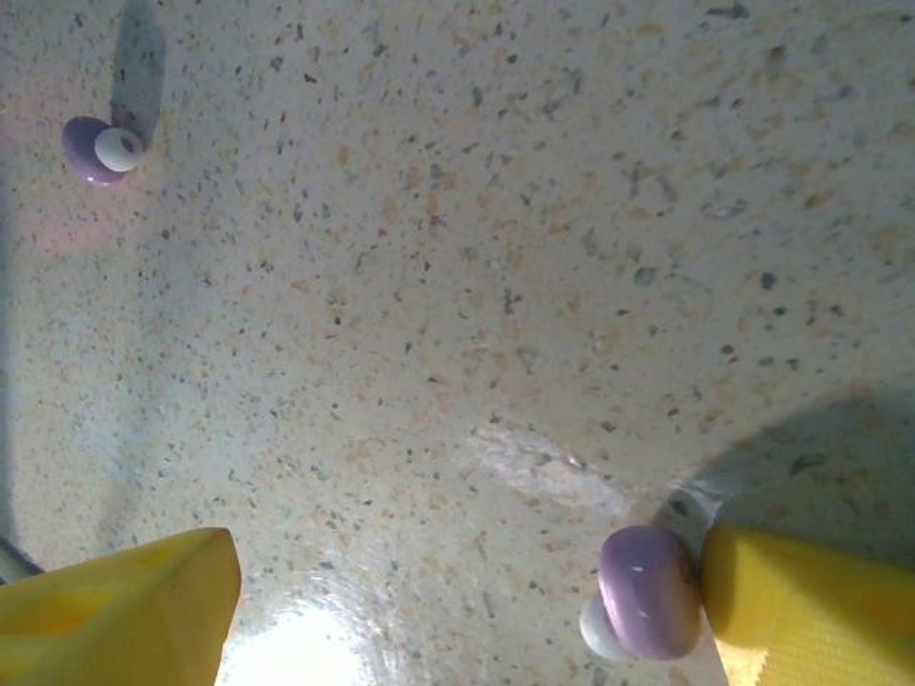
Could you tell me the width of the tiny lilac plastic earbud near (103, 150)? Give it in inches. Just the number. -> 1
